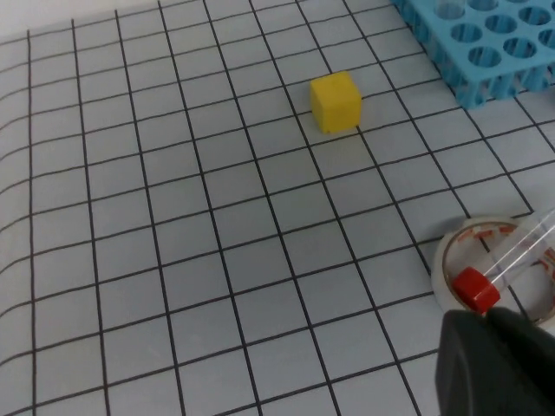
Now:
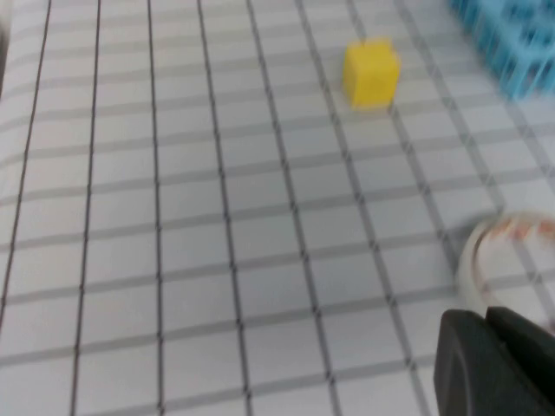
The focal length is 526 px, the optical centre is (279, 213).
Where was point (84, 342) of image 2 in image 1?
[110, 377]
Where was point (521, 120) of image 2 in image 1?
[475, 131]
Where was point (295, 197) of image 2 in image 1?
[281, 223]
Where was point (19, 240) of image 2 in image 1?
[36, 290]
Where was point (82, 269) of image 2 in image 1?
[98, 311]
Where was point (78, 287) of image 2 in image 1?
[98, 326]
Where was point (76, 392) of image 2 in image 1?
out of view
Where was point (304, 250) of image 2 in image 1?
[294, 272]
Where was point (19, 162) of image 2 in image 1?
[25, 216]
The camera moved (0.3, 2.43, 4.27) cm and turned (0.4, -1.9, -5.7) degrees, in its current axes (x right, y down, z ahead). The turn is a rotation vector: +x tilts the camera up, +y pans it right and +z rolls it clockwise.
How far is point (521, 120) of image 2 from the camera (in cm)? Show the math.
In image 1: (475, 131)
Lens distortion: small
With the camera's turn undone = (475, 131) rotated by (-0.4, 1.9, 5.7) degrees = (502, 155)
Disparity in y = 155 - 120 = 35 px
Pixels from centre = 155 - 213 = -58 px
Depth = (focal length · move down - pixels from centre · move ahead) / disparity = (526 · 2.43 - (-58) · 4.27) / 35 = (1278.18 - (-247.66)) / 35 = 1525.84 / 35 = 43.6 cm
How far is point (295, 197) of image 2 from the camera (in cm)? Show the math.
In image 1: (281, 223)
Lens distortion: small
With the camera's turn undone = (281, 223) rotated by (-0.4, 1.9, 5.7) degrees = (297, 228)
Disparity in y = 228 - 197 = 31 px
Pixels from centre = 228 - 213 = 15 px
Depth = (focal length · move down - pixels from centre · move ahead) / disparity = (526 · 2.43 - 15 · 4.27) / 31 = (1278.18 - 64.05) / 31 = 1214.13 / 31 = 39.2 cm
